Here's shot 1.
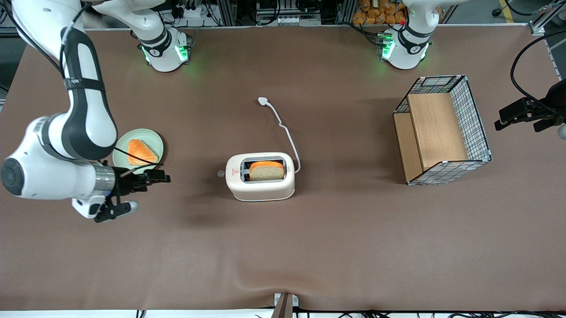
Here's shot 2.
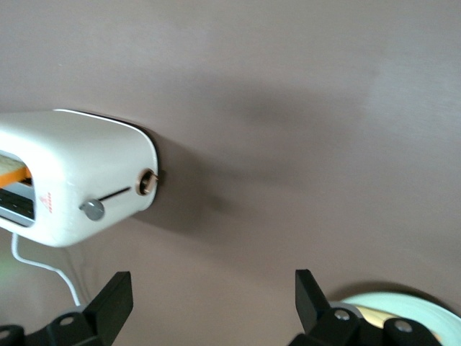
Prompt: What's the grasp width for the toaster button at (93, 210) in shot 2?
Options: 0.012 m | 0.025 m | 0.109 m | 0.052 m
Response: 0.025 m

